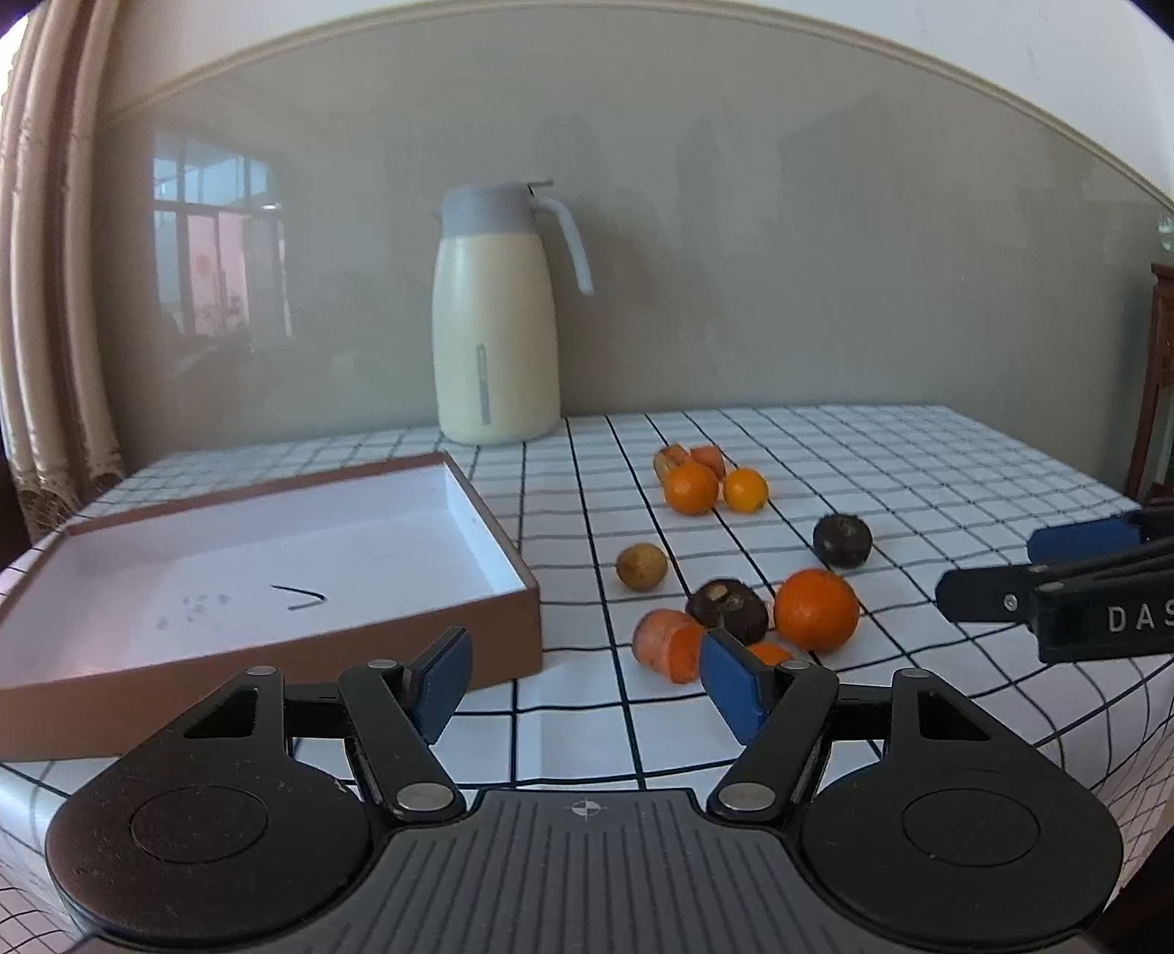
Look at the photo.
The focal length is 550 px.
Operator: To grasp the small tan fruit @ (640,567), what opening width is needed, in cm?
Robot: I'd say 2.9 centimetres.
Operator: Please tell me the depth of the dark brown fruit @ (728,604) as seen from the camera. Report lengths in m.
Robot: Roughly 0.252 metres from the viewpoint.
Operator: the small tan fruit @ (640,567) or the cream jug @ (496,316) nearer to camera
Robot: Should be the small tan fruit.
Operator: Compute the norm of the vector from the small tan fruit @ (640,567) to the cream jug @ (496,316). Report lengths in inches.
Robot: My estimate is 12.9 inches.
